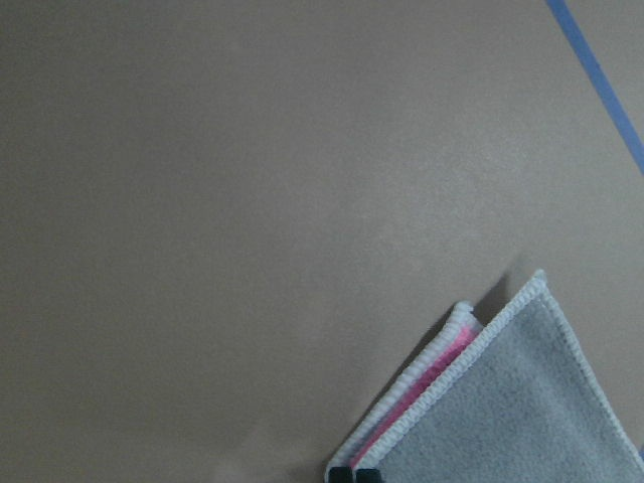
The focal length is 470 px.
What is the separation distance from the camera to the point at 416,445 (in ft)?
0.571

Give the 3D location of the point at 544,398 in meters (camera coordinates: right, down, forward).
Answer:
(0.094, 0.066, 0.196)

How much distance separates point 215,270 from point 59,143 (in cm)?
5.7

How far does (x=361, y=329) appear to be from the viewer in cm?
17.0

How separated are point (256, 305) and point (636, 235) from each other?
0.196 m

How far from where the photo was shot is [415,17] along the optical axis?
0.591ft

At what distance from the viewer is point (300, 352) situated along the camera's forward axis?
0.526 ft

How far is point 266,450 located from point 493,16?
0.192 metres

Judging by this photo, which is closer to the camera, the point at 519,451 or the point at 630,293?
the point at 519,451

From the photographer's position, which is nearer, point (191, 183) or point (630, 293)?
point (191, 183)

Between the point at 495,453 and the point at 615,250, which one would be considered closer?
the point at 495,453

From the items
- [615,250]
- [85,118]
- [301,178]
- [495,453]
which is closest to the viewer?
[85,118]

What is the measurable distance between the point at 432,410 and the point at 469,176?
9.3cm

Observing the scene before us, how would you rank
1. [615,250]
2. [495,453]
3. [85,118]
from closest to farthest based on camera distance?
[85,118], [495,453], [615,250]

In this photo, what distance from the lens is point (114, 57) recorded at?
0.138m

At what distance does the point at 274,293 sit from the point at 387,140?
0.234 feet

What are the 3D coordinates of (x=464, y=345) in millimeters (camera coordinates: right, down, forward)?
(56, 40, 184)

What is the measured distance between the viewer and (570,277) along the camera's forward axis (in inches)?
8.37

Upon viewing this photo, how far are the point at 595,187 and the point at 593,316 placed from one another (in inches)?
2.39

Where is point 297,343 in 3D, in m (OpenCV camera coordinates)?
(-0.008, 0.034, 0.160)

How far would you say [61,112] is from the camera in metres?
0.132

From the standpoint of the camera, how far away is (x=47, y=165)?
5.14 inches

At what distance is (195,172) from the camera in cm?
14.7
